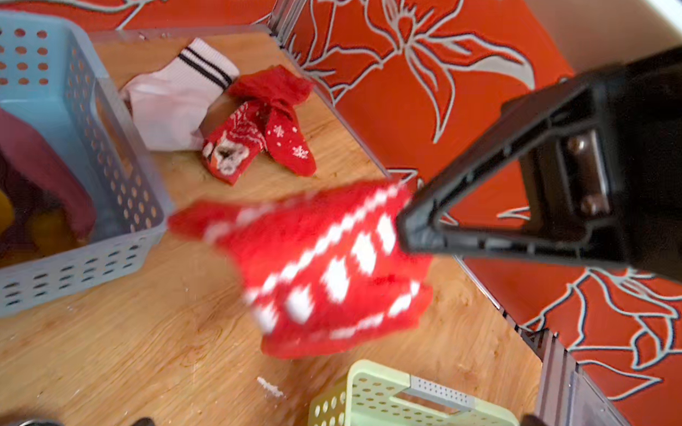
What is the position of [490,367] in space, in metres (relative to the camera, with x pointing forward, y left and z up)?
(0.516, -0.212, -0.206)

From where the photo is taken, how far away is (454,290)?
56.4cm

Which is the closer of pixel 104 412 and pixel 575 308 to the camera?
pixel 104 412

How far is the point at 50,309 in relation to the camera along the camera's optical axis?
0.272 m

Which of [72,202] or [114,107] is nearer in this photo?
[72,202]

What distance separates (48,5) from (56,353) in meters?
0.360

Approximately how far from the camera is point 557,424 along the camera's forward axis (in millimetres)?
537

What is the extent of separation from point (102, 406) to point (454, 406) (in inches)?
11.56

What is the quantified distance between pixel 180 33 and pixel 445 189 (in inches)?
21.61

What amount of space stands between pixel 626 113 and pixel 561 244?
0.048 meters

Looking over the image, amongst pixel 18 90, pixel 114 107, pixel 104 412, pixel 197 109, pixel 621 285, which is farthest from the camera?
pixel 621 285

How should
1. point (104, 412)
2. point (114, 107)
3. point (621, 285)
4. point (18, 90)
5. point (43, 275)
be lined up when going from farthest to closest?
point (621, 285), point (18, 90), point (114, 107), point (104, 412), point (43, 275)

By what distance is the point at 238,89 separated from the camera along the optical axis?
0.497 meters

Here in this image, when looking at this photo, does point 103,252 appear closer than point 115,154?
Yes

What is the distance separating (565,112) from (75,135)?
40.5 centimetres

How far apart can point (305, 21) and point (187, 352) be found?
606 mm

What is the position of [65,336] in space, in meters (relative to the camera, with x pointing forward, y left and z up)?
(0.268, 0.207, -0.087)

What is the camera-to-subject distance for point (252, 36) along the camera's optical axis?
2.063 ft

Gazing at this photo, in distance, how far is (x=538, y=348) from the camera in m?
0.648

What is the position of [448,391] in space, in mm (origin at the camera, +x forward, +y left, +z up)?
(335, -100, -156)

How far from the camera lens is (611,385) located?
638 millimetres

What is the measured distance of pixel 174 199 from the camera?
383mm

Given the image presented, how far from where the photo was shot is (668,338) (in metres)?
0.565
